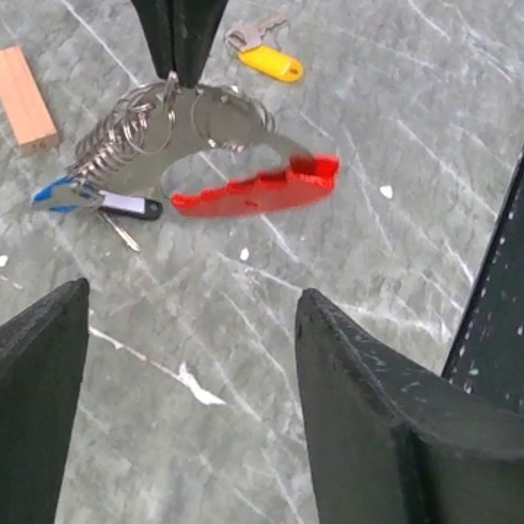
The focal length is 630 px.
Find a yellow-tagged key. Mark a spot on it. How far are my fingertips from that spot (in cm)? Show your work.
Where the fingertips would meet: at (190, 297), depth ≈ 14.9 cm
Yellow-tagged key: at (262, 58), depth ≈ 44.5 cm
Ahead = object depth − fingertip depth = 44.5 − 14.9 = 29.6 cm
Right of the fingertips ≈ 3.9 cm
Down from the fingertips ≈ -13.4 cm
Straight-line distance = √(ahead² + right² + down²) = √(29.6² + 3.9² + (-13.4)²) = 32.7 cm
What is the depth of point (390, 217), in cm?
40.5
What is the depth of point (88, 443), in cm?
32.9
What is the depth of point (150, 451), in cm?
33.0
